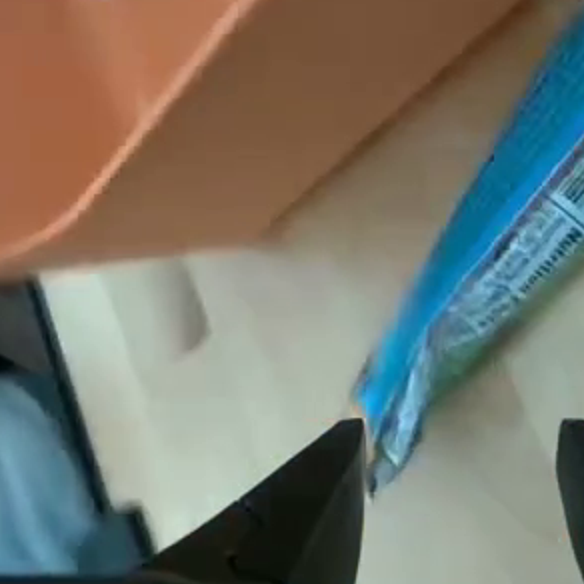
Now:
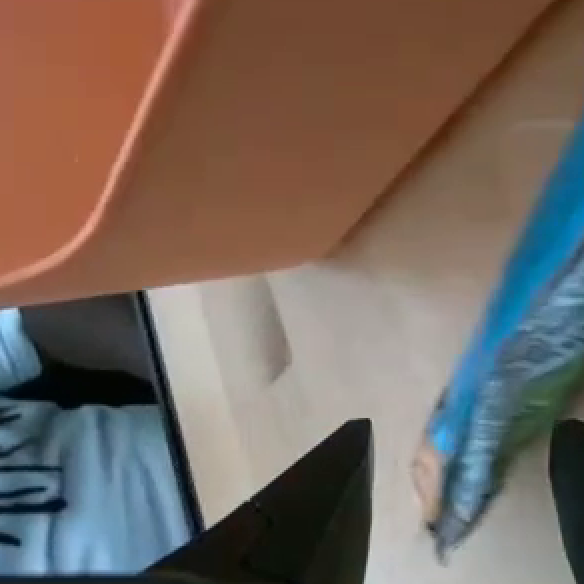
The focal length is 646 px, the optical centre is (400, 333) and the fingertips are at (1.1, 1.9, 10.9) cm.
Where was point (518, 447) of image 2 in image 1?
[436, 406]
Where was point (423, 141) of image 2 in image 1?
[355, 144]
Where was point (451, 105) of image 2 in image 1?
[385, 112]
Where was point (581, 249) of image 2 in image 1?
[498, 250]
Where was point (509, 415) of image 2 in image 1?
[432, 379]
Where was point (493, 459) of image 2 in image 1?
[418, 415]
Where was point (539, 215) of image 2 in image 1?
[458, 219]
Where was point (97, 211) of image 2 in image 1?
[83, 200]
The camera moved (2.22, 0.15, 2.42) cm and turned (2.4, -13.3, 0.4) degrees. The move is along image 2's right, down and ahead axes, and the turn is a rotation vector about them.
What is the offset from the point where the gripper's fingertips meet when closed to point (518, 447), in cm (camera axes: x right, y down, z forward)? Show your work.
Same point in image 1: (436, 406)
Lens distortion: small
Corrected for the turn = (436, 406) rotated by (-2.4, 13.3, -0.4) degrees = (593, 436)
Disparity in x = 593 - 518 = 75 px
Pixels from centre = 593 - 400 = 193 px
Depth = (focal length * move right - pixels from centre * move ahead) / disparity = (646 * 2.22 - 193 * 2.42) / 75 = (1434.12 - 467.06) / 75 = 967.06 / 75 = 12.9 cm
Right of the camera = (x - centre x) * depth / focal length = (518 - 400) * 12.9 / 646 = 2.4 cm
Down from the camera = (y - centre y) * depth / focal length = (447 - 333) * 12.9 / 646 = 2.3 cm
Offset = (right, down, depth) - fingertips = (2.4, 2.3, 12.9) - (1.1, 1.9, 10.9) = (1.3, 0.4, 2.0) cm
If I closed now, would that point be between the fingertips? no
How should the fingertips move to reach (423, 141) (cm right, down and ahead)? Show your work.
Same point in image 1: (355, 144)
Lens distortion: small
Corrected for the turn = (355, 144) rotated by (-2.4, 13.3, -0.4) degrees = (504, 171)
Disparity in x = 504 - 423 = 81 px
Pixels from centre = 504 - 400 = 104 px
Depth = (focal length * move right - pixels from centre * move ahead) / disparity = (646 * 2.22 - 104 * 2.42) / 81 = (1434.12 - 251.68) / 81 = 1182.44 / 81 = 14.6 cm
Right of the camera = (x - centre x) * depth / focal length = (423 - 400) * 14.6 / 646 = 0.5 cm
Down from the camera = (y - centre y) * depth / focal length = (141 - 333) * 14.6 / 646 = -4.3 cm
Offset = (right, down, depth) - fingertips = (0.5, -4.3, 14.6) - (1.1, 1.9, 10.9) = (-0.6, -6.2, 3.7) cm
If I closed now, would that point be between the fingertips? no
